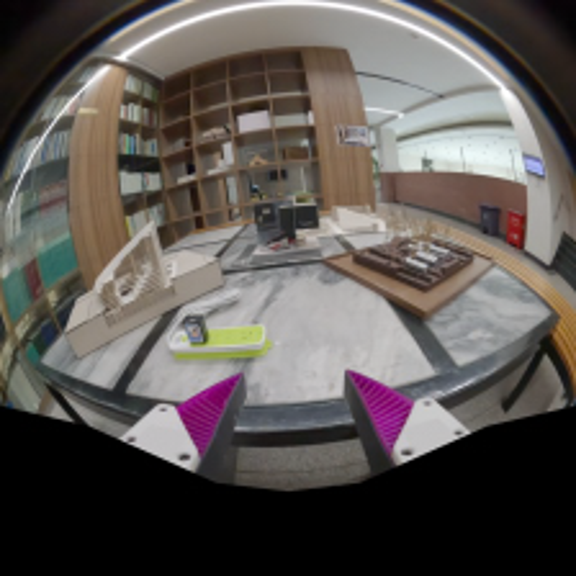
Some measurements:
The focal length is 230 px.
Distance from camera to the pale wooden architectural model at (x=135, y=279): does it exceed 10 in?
Yes.

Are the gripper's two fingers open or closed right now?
Open

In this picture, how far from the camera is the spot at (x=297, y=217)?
Depth: 34.3 in.

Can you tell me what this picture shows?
A wide-angle view from a gripper looks over a grey marbled table holding architectural models and a green and white tray, with tall wooden bookshelves behind it.

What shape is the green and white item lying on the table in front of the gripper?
A long, narrow rectangle with rounded corners

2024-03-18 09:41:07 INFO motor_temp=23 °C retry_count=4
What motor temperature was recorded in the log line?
The motor temperature was recorded as 23 °C.

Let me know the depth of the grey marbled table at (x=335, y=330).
Roughly 17.0 in.

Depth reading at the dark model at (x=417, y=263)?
22.4 in, roughly.

